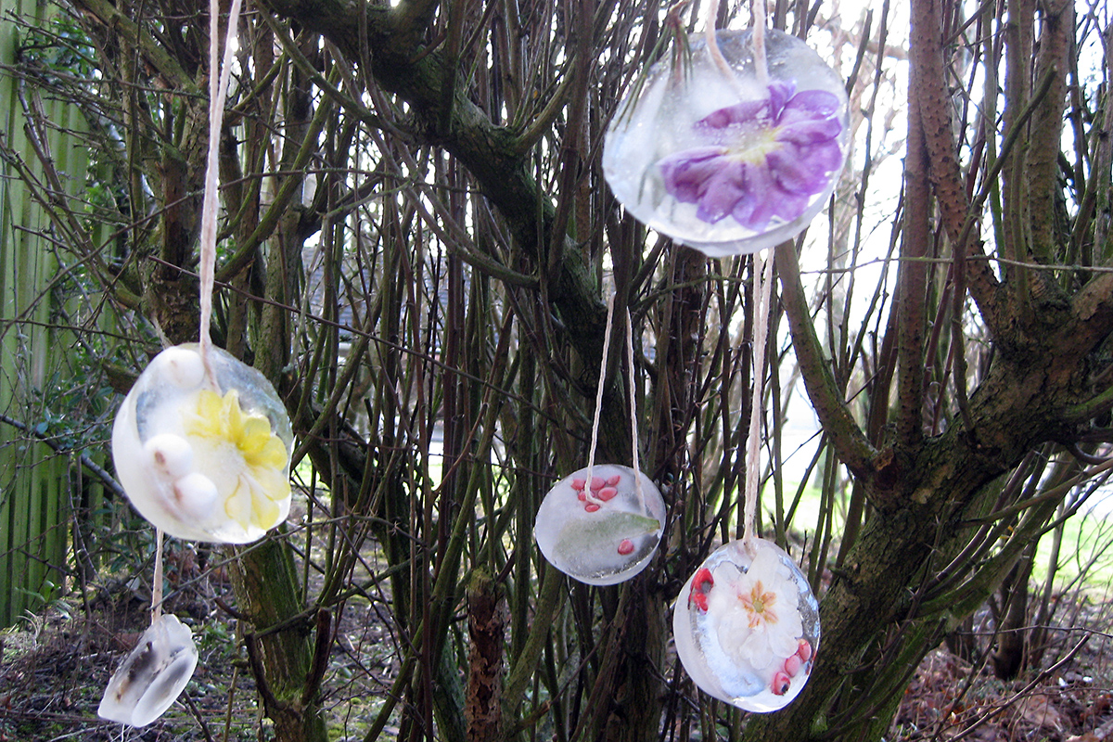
Depth reading at the ice ornament with yellow flower located at (204, 448) in cm?
36.3

what's the real distance the hanging string located at (758, 390) to the white flower frozen in ice located at (756, 611)
Report lengths in cm.
11.1

How far from the camera would you say the hanging string located at (758, 390) is in cm?
39.7

So which is further, the white flower frozen in ice located at (756, 611) or the yellow flower frozen in ice located at (239, 457)?
white flower frozen in ice

What's the depth of the ice ornament with purple flower located at (730, 146) in this frame in cm?
35.2

Would the purple flower frozen in ice located at (758, 158) be more than 10 cm from the camera in this shot?
Yes

